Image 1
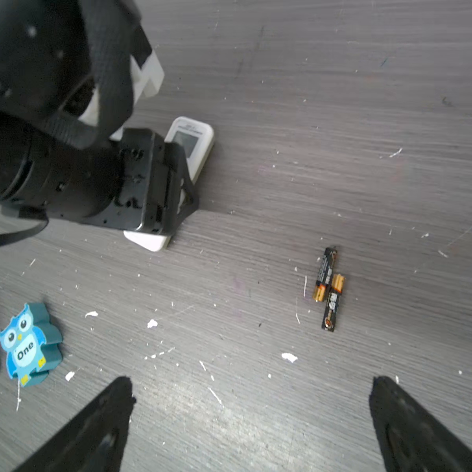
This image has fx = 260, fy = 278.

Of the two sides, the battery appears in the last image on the right.
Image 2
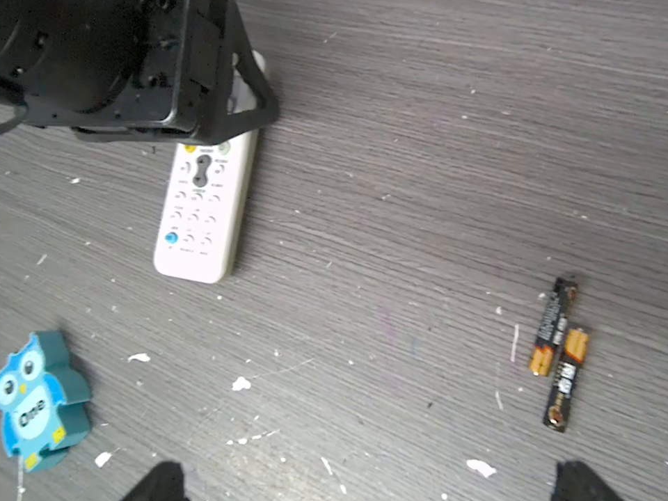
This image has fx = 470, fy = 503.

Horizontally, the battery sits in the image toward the right.
